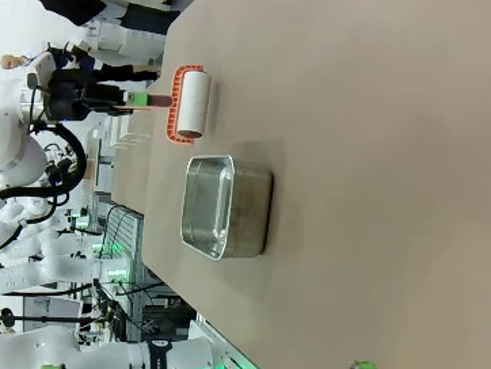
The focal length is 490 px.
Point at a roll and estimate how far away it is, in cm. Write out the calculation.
Pixel: (197, 80)
Opposite edges: (189, 138), (197, 70)
Span in pixels = sqrt((197 - 189)**2 + (138 - 70)**2) = 68 px
Physical span ~ 11.1 cm
Depth = focal length * physical span / span in pixels = 490 * 11.1 / 68 = 80.0 cm
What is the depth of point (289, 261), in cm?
53.3
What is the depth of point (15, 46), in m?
3.653
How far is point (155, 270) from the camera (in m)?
1.067
